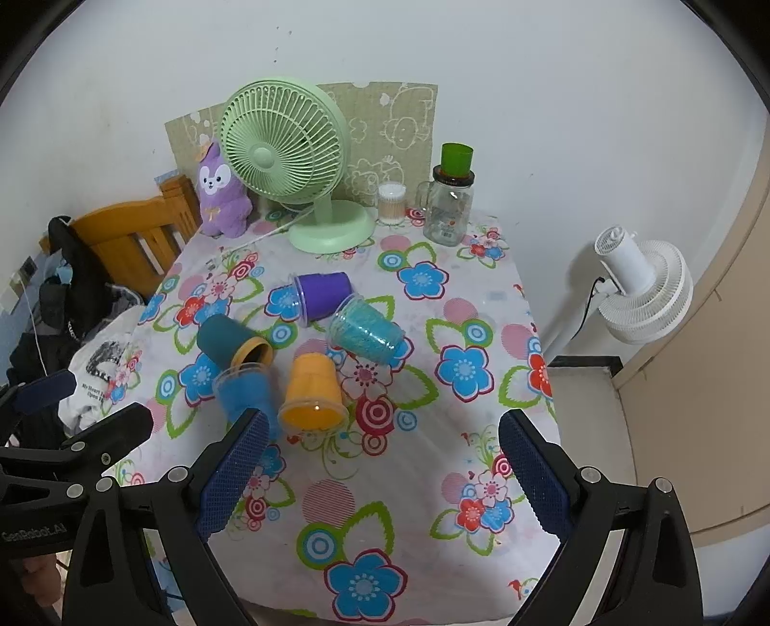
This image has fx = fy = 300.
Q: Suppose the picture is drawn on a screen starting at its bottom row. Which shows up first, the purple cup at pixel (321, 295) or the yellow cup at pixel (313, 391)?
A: The yellow cup
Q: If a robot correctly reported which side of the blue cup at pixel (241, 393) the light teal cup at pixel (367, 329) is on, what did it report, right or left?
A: Right
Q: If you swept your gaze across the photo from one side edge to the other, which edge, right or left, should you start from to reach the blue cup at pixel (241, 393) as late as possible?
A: Right
